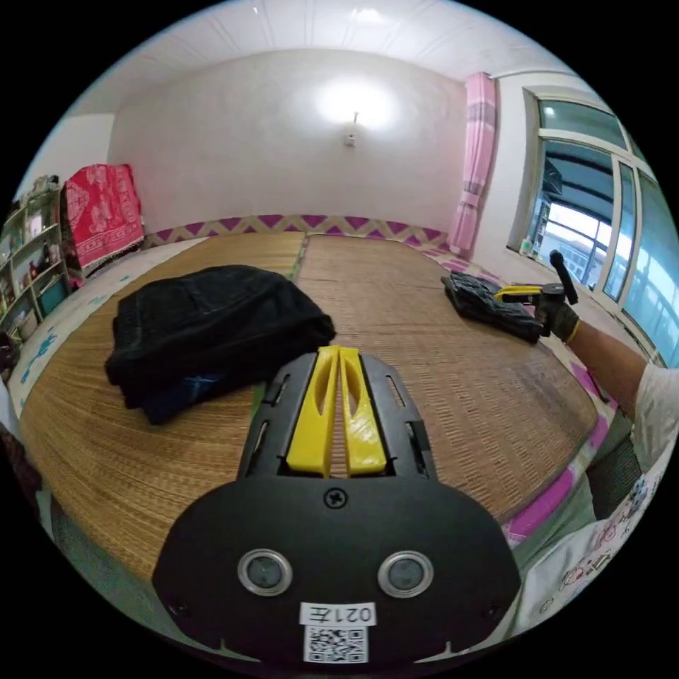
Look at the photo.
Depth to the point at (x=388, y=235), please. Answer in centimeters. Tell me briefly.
From the viewpoint of this photo, the point at (x=388, y=235) is 164.9 cm away.
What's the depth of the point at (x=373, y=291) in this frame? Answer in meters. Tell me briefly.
In this image, the depth of the point at (x=373, y=291) is roughly 0.664 m.
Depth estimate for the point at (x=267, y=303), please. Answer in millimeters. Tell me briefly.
The distance between the lens and the point at (x=267, y=303) is 306 mm.
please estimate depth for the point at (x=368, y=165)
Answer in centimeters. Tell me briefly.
The depth of the point at (x=368, y=165) is 122.5 cm.
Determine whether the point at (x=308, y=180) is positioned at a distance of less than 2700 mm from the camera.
yes
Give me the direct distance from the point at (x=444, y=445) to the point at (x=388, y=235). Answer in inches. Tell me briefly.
Measured in 3D, the distance from the point at (x=444, y=445) to the point at (x=388, y=235) is 72.1 in.
